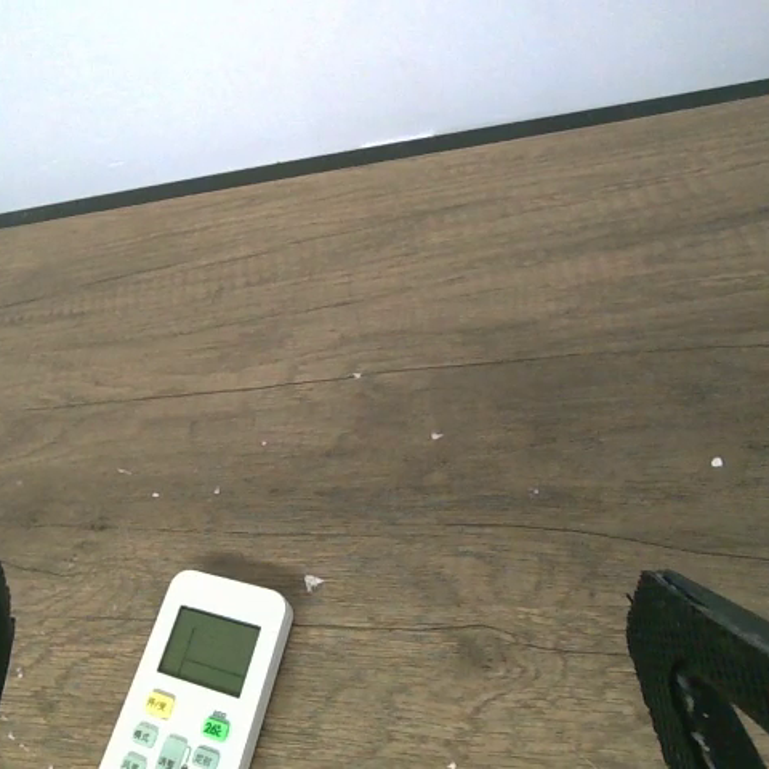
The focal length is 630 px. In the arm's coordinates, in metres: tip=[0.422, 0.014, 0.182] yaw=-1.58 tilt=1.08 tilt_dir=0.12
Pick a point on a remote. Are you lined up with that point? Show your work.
Remote: at (194, 705)
Where the gripper would land if it went straight down: (437, 740)
Offset right in the image ≈ -0.090 m
Offset up in the image ≈ 0.011 m
Image right, in the arm's axes = (cos(yaw), sin(yaw)) = (cos(-1.58), sin(-1.58)) = (-0.009, -1.000)
Image up, in the arm's axes = (-sin(yaw), cos(yaw)) = (1.000, -0.009)
Move = offset right × image right + offset up × image up = -0.090 × (-0.009, -1.000) + 0.011 × (1.000, -0.009) = (0.012, 0.090) m
Target = tip + move = (0.422, 0.014) + (0.012, 0.090) = (0.434, 0.104) m
Distance to move = √(0.012² + 0.090²) = 0.091 m
Lined up (within 0.02 m)? 0.091 ≥ 0.02, so no
